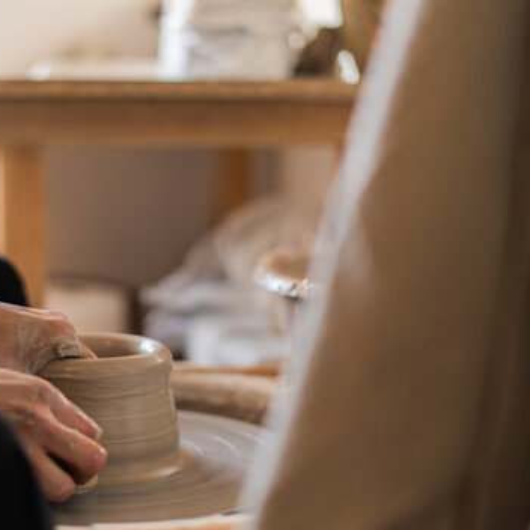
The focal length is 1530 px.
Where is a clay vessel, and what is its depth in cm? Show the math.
Pixel: (125, 404)
Endpoints: (94, 335), (158, 476)
Size in pixels = √((158 − 94)² + (476 − 335)²) = 155 px
Actual size ≈ 14.0 cm
Depth = focal length × actual size / size in pixels = 1530 × 14.0 / 155 = 138.2 cm
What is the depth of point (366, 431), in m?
1.079
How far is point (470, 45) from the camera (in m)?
1.078
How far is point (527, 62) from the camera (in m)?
1.098
